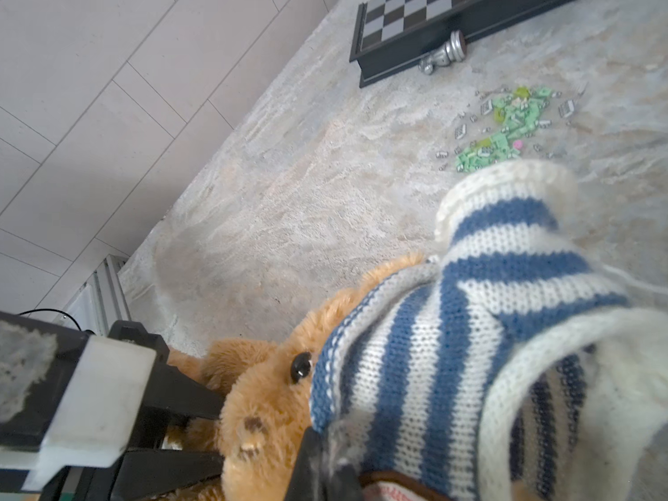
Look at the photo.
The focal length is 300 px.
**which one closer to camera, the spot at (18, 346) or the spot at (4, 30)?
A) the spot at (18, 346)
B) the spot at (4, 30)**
A)

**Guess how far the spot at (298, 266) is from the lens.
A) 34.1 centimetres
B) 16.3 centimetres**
A)

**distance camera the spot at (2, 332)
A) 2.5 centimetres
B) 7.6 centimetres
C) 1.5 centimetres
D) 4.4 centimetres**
B)

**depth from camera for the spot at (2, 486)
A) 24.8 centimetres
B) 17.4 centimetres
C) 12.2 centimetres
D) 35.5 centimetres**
C)

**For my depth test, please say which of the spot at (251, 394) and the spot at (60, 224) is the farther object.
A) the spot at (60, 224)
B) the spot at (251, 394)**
A)

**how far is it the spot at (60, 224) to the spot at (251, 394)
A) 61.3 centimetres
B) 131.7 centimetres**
A)

